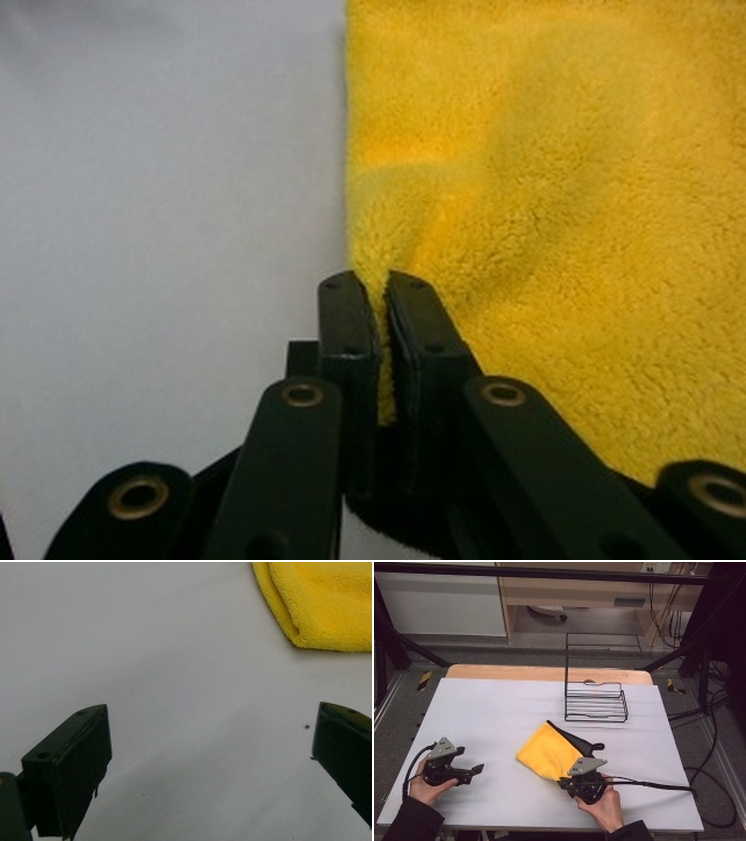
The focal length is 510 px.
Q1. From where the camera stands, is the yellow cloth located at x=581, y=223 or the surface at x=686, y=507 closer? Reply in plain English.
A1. The surface at x=686, y=507, it seems.

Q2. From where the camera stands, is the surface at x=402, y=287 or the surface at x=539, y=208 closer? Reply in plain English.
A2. The surface at x=402, y=287, it seems.

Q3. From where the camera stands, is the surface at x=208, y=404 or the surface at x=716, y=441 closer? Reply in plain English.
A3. The surface at x=716, y=441, it seems.

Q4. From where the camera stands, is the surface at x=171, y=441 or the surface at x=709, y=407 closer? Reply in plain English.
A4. The surface at x=709, y=407, it seems.

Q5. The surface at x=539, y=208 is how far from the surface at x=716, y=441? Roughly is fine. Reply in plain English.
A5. I get 0.07 meters.

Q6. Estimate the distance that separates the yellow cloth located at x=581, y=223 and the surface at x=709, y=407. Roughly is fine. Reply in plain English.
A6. 0.05 meters

